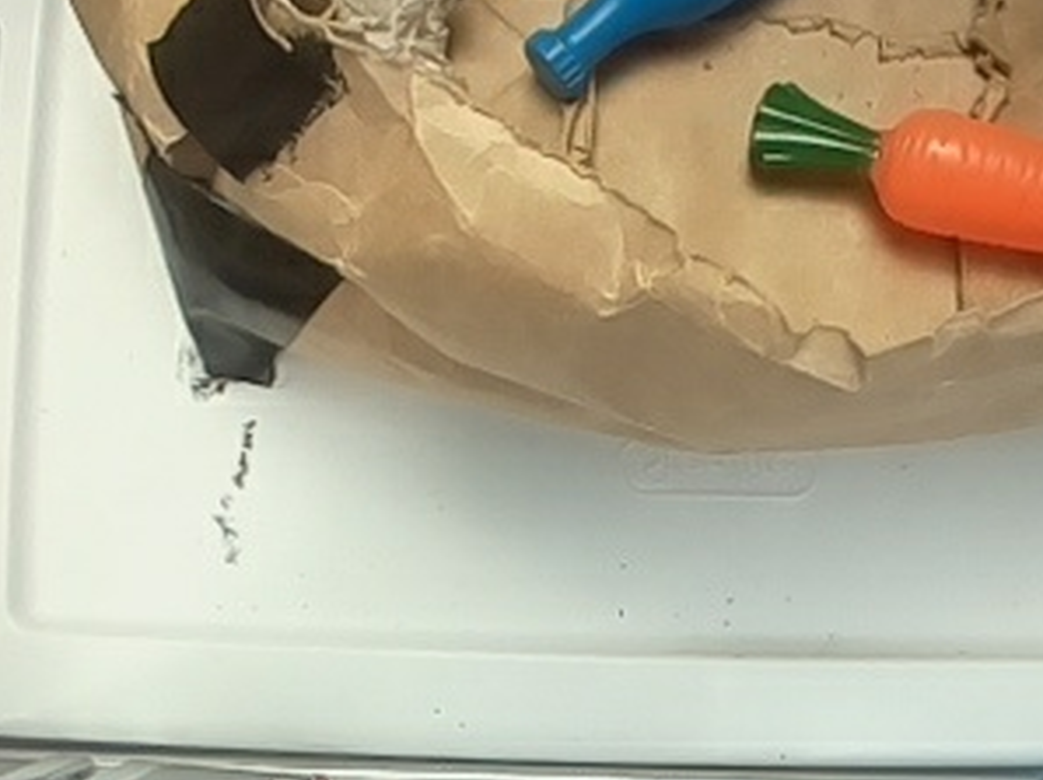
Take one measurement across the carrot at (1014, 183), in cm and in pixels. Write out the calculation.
True span ≈ 2.7 cm
Opposite edges: (1001, 246), (1025, 133)
Span in the image = √((1025 - 1001)² + (246 - 133)²) = 116 px
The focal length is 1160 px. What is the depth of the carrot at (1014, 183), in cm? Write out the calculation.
Depth = focal length · true span / span in the image = 1160 · 2.7 / 116 = 27.0 cm
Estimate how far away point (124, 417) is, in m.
0.294
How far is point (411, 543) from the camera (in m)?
0.290
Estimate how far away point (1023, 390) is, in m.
0.186
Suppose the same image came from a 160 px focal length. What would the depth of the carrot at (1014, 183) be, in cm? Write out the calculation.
Depth = focal length · true span / span in the image = 160 · 2.7 / 116 = 3.7 cm
